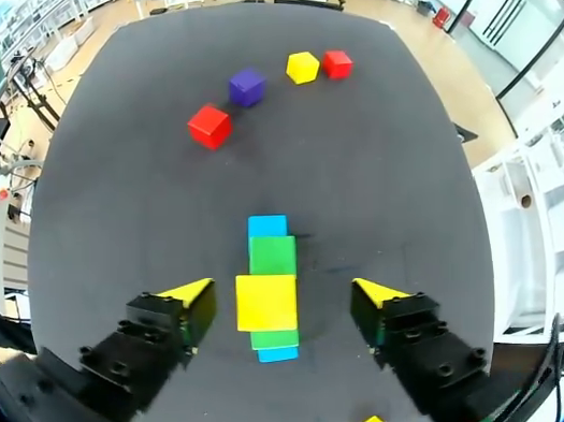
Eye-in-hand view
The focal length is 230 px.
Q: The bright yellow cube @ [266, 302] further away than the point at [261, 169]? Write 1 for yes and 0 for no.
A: 0
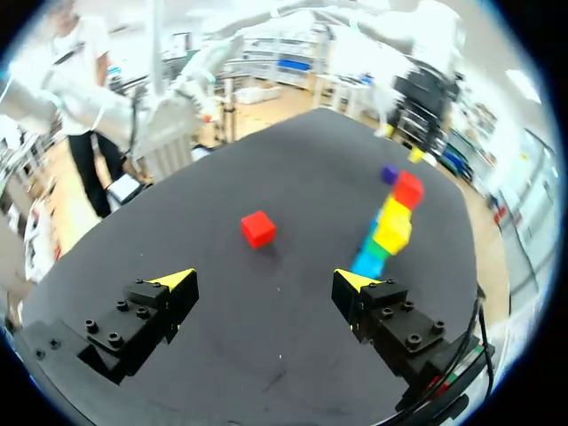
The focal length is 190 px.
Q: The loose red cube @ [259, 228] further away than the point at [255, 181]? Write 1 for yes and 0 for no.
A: 0
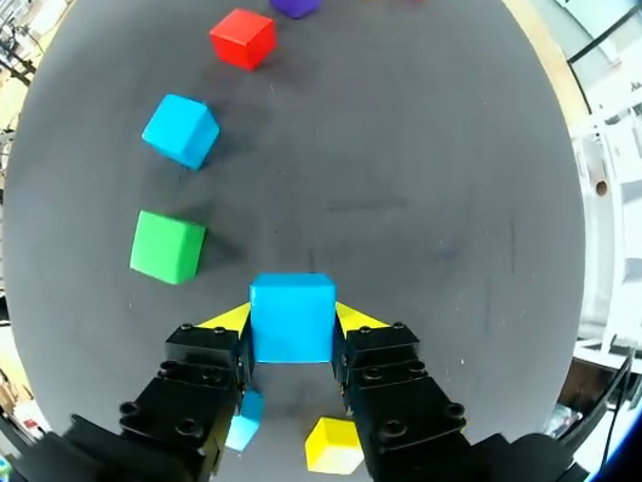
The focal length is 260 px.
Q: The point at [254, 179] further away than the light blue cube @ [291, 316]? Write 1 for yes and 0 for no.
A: 1
